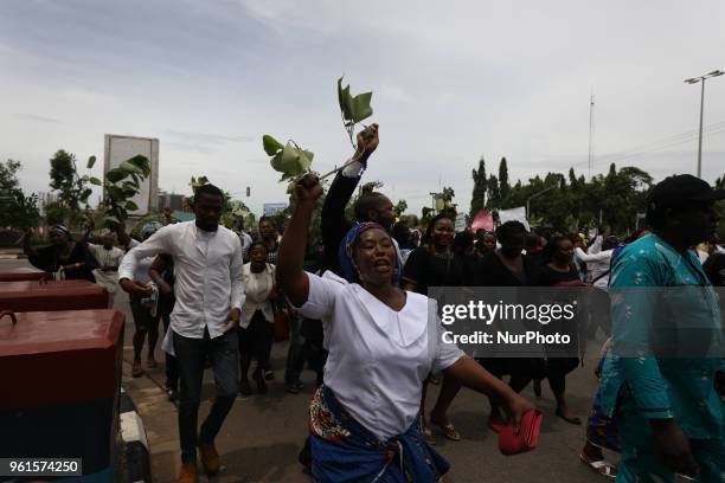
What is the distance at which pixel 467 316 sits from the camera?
15.4 ft

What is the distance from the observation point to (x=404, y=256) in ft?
20.1

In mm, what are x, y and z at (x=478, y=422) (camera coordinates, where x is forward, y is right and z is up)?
(4523, 1039, -1624)

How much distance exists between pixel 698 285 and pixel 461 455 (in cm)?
235

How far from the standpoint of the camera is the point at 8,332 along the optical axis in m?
1.95

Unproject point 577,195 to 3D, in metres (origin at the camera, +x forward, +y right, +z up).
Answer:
(52.44, 22.41, 4.75)

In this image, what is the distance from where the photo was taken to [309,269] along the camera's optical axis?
13.6 ft

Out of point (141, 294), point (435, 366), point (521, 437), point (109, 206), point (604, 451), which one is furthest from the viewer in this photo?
point (109, 206)

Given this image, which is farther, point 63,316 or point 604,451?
point 604,451

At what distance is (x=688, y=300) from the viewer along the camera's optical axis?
80.7 inches

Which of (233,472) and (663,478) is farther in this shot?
(233,472)

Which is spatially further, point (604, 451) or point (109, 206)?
point (109, 206)

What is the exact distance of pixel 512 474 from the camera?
11.5ft

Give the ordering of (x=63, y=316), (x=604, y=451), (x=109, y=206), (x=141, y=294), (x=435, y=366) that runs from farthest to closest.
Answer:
(x=109, y=206)
(x=604, y=451)
(x=141, y=294)
(x=63, y=316)
(x=435, y=366)

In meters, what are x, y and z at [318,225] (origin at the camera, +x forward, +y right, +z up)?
(6.01, -0.53, 0.19)

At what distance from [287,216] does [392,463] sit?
7.23m

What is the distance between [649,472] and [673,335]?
0.56 m

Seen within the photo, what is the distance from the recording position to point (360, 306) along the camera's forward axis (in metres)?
1.85

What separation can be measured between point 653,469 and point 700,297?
0.72 m

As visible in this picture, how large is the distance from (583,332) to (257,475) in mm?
3405

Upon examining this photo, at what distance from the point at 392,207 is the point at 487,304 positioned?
1553 millimetres

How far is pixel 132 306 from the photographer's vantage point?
6074mm

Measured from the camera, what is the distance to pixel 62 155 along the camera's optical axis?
35875mm
